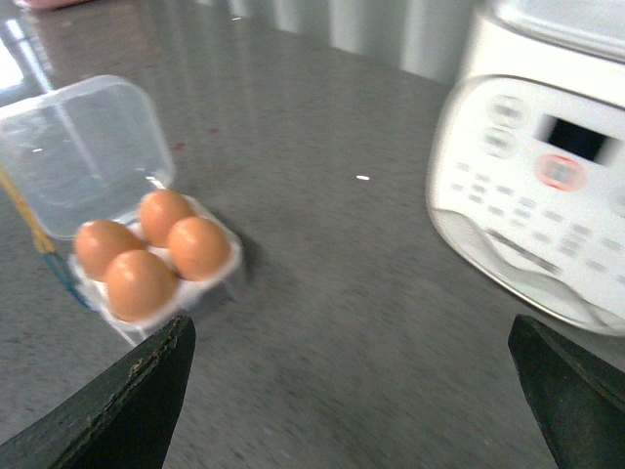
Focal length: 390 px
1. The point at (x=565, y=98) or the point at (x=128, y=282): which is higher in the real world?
the point at (x=565, y=98)
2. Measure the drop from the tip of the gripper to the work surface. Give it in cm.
14.9 cm
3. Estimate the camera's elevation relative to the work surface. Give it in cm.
23.6 cm
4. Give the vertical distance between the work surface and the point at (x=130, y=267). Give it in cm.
6.0 cm
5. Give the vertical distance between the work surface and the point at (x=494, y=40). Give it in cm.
16.0 cm
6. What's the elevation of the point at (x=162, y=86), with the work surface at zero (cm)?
0.0 cm
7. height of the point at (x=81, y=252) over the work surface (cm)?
5.4 cm
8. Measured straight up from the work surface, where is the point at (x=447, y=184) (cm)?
7.0 cm
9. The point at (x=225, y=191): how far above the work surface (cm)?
0.0 cm
